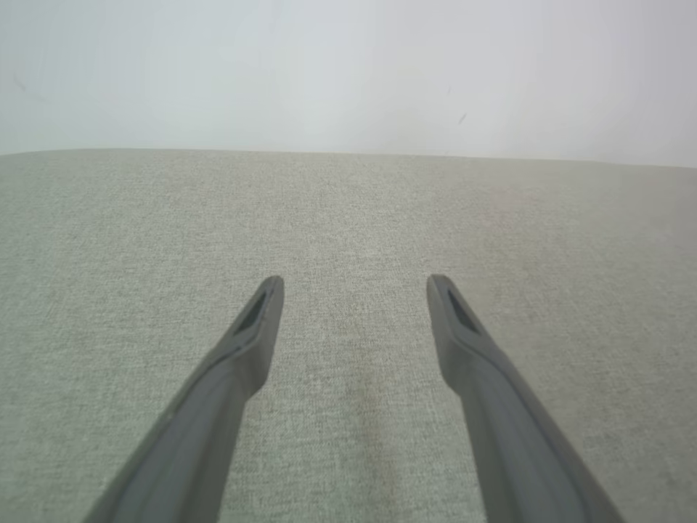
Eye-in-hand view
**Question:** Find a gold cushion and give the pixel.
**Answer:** no gold cushion visible

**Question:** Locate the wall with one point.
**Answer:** (351, 72)

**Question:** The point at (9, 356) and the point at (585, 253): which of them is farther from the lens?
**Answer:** the point at (585, 253)

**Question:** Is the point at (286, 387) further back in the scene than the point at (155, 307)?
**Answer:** no

